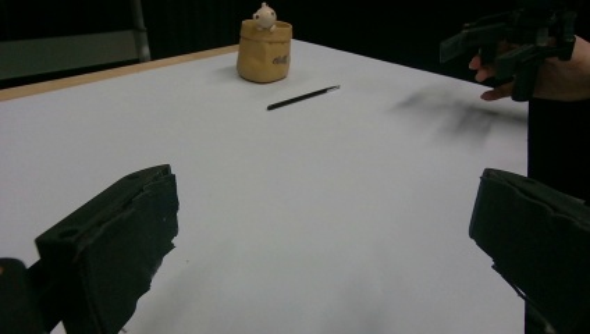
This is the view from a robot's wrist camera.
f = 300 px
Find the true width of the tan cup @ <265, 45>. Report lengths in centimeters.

7.4 centimetres.

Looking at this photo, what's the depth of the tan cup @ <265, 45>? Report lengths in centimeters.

42.5 centimetres.

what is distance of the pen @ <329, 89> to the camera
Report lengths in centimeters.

46.3 centimetres.

